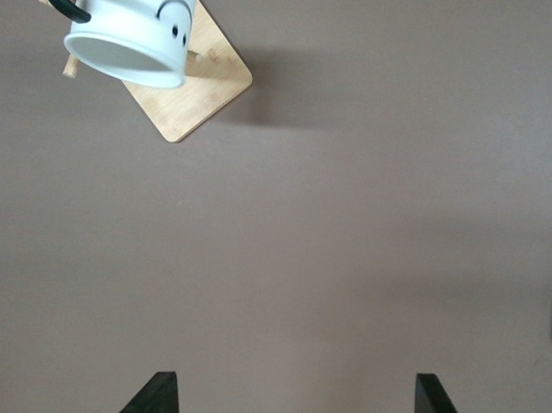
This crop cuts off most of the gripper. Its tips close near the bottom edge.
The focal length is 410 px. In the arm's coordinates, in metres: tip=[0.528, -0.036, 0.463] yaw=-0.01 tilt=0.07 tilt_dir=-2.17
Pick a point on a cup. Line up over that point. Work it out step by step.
Cup: at (132, 34)
Spot straight below the gripper: (327, 238)
Offset right in the image ≈ -0.141 m
Offset up in the image ≈ 0.205 m
Image right, in the arm's axes = (cos(yaw), sin(yaw)) = (cos(-0.01), sin(-0.01)) = (1.000, -0.010)
Image up, in the arm's axes = (-sin(yaw), cos(yaw)) = (0.010, 1.000)
Move = offset right * image right + offset up * image up = -0.141 * (1.000, -0.010) + 0.205 * (0.010, 1.000) = (-0.139, 0.206) m
New position = tip + move = (0.528, -0.036) + (-0.139, 0.206) = (0.389, 0.170) m
Length of the move = sqrt((-0.139)^2 + 0.206^2) = 0.249 m
Lined up before moving (within 0.02 m)? 0.249 >= 0.02, so no
